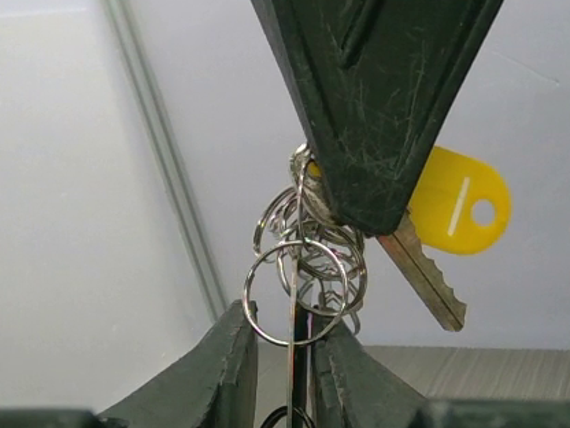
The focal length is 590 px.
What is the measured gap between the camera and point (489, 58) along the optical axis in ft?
2.165

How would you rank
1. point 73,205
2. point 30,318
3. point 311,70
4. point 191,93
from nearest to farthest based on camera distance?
point 311,70 → point 30,318 → point 73,205 → point 191,93

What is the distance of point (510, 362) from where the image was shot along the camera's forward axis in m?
0.700

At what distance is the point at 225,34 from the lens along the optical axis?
0.843 meters

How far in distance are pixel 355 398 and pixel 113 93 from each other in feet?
2.958

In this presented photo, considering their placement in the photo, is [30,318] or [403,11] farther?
[30,318]

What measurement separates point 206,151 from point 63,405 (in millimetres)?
422

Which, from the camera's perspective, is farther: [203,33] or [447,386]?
[203,33]

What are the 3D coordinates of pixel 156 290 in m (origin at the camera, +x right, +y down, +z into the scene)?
(-0.203, 0.122, 0.939)

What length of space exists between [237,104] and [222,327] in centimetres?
77.3

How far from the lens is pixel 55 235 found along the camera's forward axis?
81.3 cm

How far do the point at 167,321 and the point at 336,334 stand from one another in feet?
2.859

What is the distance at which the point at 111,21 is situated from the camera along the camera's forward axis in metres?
0.930

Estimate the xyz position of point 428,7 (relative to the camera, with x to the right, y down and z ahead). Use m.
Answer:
(0.029, -0.042, 0.122)

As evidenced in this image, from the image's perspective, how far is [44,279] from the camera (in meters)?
0.791

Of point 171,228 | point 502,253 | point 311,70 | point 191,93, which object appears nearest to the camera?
point 311,70

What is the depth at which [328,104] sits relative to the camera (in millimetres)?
121

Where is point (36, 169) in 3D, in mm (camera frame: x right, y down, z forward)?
(-334, -59, 802)

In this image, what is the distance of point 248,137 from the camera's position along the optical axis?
2.885 ft

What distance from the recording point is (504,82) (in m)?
0.660

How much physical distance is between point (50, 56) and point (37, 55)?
0.019m

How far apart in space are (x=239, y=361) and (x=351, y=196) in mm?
41
